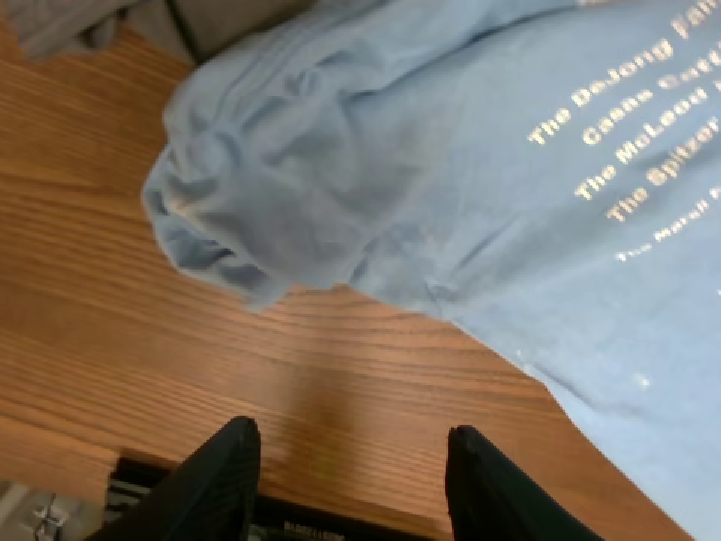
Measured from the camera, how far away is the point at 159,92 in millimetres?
246

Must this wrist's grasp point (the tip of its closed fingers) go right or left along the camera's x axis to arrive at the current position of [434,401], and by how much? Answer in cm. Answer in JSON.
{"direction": "right", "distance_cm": 5.1}

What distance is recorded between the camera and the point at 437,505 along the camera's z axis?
36.4 cm

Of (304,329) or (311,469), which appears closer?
(304,329)

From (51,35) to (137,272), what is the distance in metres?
0.160

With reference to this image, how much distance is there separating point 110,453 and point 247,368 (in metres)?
0.134

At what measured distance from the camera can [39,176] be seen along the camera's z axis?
26.7 centimetres

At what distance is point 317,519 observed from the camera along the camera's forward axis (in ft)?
1.204

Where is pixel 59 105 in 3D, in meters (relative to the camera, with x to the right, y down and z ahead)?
(-0.157, -0.085, 0.250)

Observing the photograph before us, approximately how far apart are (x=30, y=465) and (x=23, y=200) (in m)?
0.213

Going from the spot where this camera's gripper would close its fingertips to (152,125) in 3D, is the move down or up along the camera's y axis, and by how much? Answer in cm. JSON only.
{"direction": "up", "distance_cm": 11.0}

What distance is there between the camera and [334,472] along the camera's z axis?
35.4 centimetres

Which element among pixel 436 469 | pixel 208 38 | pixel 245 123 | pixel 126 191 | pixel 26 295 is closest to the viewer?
pixel 208 38

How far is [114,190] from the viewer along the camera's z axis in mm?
268

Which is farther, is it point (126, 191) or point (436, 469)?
point (436, 469)

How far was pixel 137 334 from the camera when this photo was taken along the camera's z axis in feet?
1.014

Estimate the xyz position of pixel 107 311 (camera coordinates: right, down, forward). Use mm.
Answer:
(-158, 26, 303)

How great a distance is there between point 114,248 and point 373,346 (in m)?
0.165

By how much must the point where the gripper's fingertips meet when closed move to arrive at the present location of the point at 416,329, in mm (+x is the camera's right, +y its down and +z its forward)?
(36, 2, 205)

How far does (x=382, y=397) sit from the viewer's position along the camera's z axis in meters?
0.324

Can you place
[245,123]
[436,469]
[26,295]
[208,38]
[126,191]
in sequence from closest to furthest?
[208,38] → [245,123] → [126,191] → [26,295] → [436,469]

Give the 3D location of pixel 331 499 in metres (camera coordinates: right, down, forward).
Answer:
(-0.022, 0.173, 0.366)

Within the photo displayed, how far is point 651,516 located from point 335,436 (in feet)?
0.802

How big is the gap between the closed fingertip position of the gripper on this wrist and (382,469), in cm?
27.9

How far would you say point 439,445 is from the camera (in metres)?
0.339

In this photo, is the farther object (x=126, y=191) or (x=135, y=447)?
(x=135, y=447)

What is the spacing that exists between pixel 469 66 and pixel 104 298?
0.247 meters
